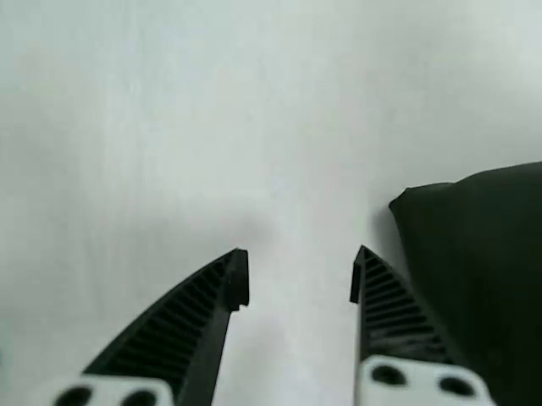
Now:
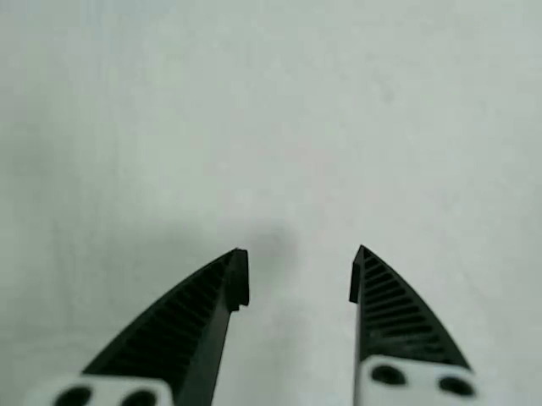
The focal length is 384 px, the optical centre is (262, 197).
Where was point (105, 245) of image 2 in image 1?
[125, 236]
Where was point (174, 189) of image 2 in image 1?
[188, 185]
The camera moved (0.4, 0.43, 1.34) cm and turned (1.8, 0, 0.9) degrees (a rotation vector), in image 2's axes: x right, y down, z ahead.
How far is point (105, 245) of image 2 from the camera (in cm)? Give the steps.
Same point in image 1: (125, 236)
Lens distortion: small
Corrected for the turn = (125, 236) rotated by (-1.8, 0, -0.9) degrees = (125, 250)
Disparity in x = 125 - 105 = 20 px
Pixels from centre = 125 - 262 = -137 px
Depth = (focal length * move right - pixels from centre * move ahead) / disparity = (384 * 0.4 - (-137) * 1.34) / 20 = (153.6 - (-183.58)) / 20 = 337.18 / 20 = 16.9 cm
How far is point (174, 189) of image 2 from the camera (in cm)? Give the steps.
Same point in image 1: (188, 185)
Lens distortion: small
Corrected for the turn = (188, 185) rotated by (-1.8, 0, -0.9) degrees = (188, 198)
Disparity in x = 188 - 174 = 14 px
Pixels from centre = 188 - 262 = -74 px
Depth = (focal length * move right - pixels from centre * move ahead) / disparity = (384 * 0.4 - (-74) * 1.34) / 14 = (153.6 - (-99.16)) / 14 = 252.76 / 14 = 18.1 cm
